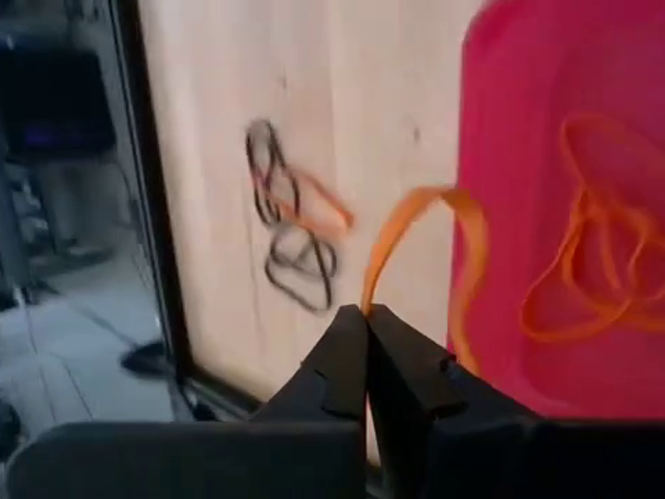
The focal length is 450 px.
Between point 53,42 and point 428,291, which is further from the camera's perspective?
point 53,42

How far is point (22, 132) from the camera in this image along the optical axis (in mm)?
2027

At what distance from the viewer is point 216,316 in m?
0.411

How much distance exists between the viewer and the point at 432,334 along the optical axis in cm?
26.1

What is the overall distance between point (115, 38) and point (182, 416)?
36.5cm

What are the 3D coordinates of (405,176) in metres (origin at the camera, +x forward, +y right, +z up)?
(0.247, 0.040, 0.040)

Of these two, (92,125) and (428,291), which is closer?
(428,291)

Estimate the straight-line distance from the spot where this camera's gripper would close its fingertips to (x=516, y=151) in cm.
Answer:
13.8

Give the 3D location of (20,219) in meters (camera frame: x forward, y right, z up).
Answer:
(2.506, -1.798, 0.172)

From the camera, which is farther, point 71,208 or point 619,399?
point 71,208

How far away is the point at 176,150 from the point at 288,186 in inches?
5.48

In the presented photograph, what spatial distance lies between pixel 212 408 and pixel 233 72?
29.9 centimetres

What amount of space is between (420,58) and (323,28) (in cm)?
6.7

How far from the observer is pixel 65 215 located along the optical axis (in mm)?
2853

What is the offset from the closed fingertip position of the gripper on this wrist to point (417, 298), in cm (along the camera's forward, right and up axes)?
(15.2, 4.2, -0.8)

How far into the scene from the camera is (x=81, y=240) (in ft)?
9.584

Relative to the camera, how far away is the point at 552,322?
0.698 feet

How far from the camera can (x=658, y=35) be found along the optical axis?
164 mm

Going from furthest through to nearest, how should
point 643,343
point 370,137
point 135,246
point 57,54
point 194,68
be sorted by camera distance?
point 135,246 > point 57,54 > point 194,68 > point 370,137 > point 643,343

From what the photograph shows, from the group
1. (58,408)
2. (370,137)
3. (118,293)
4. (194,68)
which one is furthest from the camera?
(58,408)

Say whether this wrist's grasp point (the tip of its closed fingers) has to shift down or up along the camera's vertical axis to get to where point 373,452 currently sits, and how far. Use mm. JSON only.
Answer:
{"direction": "down", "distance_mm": 123}

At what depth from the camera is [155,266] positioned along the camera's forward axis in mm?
428

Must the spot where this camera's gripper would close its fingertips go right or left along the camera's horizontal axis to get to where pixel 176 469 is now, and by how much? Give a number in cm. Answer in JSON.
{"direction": "left", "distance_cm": 1.9}

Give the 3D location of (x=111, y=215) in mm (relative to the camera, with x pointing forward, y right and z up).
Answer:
(2529, -1269, 195)

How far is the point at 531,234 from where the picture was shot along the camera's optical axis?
8.26 inches

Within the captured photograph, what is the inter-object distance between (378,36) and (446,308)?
15.0cm

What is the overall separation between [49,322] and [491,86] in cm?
453.1
